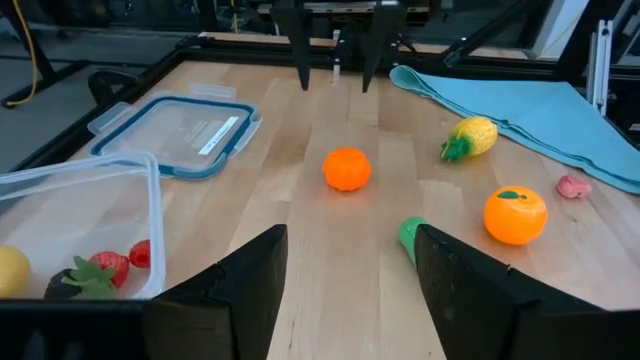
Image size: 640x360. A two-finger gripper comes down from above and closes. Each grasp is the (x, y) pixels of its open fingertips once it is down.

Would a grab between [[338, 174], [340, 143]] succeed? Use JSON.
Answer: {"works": false, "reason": "finger_hits_object"}

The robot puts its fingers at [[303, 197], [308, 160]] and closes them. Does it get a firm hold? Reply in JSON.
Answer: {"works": false, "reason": "misses"}

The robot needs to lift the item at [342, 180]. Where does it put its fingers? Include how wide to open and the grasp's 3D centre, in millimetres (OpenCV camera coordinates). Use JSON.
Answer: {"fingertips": [[310, 173], [382, 180]], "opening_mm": 82, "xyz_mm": [26, -7, 366]}

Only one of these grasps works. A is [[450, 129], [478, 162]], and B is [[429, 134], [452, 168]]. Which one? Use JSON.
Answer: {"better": "A", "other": "slips"}

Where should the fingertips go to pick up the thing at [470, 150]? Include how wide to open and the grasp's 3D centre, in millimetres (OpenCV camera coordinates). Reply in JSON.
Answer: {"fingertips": [[443, 132], [496, 159]], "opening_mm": 75, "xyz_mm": [185, -48, 409]}

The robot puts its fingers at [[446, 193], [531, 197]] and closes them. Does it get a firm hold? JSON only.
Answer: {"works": false, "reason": "slips"}

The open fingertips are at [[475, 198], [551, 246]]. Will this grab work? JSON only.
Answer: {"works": true}

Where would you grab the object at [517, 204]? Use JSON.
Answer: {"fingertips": [[473, 203], [551, 242]]}

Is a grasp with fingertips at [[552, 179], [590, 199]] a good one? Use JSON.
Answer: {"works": true}

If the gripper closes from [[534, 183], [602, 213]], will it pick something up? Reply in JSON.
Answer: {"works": false, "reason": "slips"}

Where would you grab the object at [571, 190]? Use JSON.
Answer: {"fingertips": [[544, 180], [597, 203]]}

